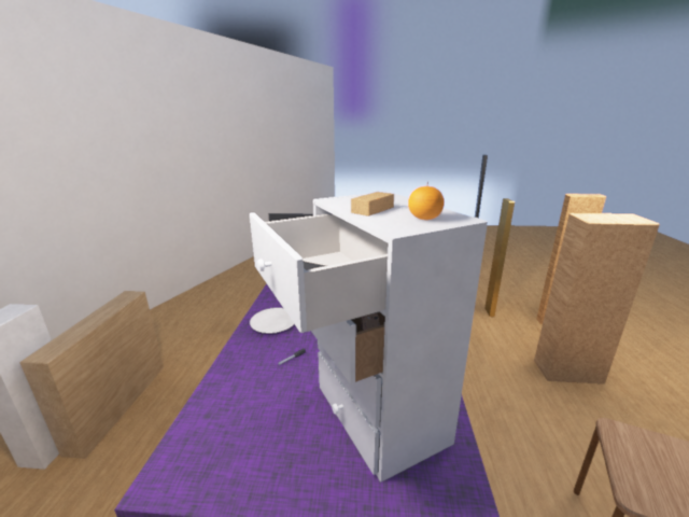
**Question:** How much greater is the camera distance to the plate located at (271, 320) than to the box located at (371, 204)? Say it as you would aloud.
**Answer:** eighty-one centimetres

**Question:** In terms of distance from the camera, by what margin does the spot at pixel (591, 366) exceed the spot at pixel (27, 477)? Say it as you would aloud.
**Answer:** fifty-five centimetres

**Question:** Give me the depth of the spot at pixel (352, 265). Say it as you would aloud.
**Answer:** sixty-four centimetres

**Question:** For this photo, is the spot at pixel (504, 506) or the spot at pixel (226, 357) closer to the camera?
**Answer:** the spot at pixel (226, 357)

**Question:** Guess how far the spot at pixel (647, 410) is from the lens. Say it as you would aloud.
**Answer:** two hundred thirteen centimetres

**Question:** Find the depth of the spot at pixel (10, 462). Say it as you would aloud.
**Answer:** one hundred eighty-four centimetres

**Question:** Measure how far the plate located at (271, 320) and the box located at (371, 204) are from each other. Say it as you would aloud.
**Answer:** ninety-nine centimetres

